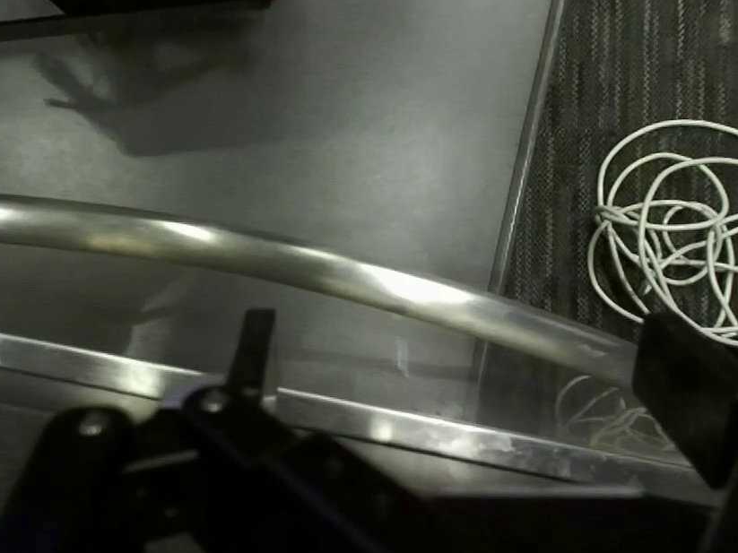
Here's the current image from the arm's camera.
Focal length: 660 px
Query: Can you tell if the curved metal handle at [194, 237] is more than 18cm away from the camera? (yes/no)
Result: Yes.
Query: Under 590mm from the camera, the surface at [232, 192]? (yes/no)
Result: No.
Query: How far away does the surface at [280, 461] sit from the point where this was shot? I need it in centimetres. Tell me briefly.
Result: Relative to the camera, the surface at [280, 461] sits at a depth of 9.1cm.
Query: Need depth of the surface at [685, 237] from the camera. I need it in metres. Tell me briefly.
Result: The estimated depth of the surface at [685, 237] from the camera is 1.098m.
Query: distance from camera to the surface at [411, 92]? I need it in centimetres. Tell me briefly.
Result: The surface at [411, 92] is at a depth of 107.2cm.
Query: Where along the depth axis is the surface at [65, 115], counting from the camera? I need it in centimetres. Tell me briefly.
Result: The depth of the surface at [65, 115] is 102.2cm.
